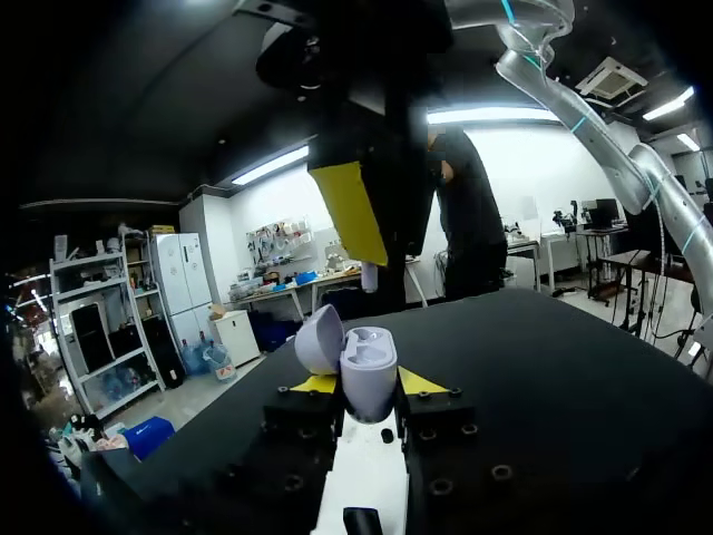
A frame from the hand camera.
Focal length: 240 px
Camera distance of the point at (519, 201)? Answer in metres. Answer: 2.45
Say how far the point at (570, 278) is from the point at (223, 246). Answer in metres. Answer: 5.48
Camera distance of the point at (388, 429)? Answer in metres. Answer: 0.19
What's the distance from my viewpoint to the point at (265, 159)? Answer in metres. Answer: 2.77
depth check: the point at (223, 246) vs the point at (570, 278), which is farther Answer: point at (223, 246)
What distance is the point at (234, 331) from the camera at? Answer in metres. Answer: 2.34
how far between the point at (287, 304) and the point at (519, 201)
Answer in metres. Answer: 3.43
